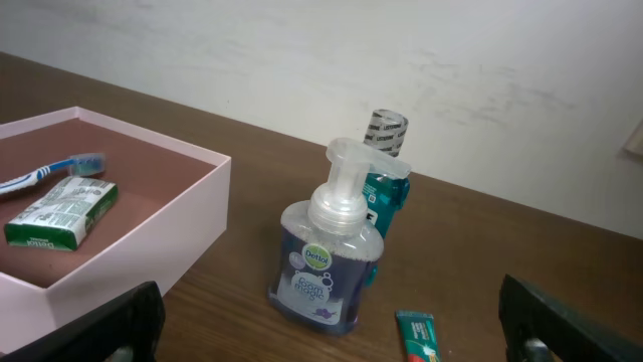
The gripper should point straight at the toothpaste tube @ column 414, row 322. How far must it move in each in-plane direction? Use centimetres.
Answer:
right: 8.7 / down: 17.2
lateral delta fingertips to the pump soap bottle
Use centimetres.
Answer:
right: 0.9
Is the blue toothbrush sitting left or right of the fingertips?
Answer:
left
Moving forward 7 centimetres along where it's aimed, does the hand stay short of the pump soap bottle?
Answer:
Yes
